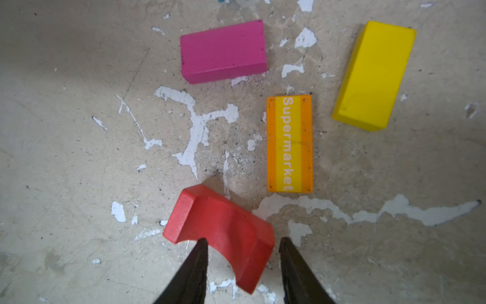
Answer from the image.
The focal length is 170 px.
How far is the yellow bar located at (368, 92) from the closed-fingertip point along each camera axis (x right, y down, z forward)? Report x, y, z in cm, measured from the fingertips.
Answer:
[7.7, -8.3, 0.8]
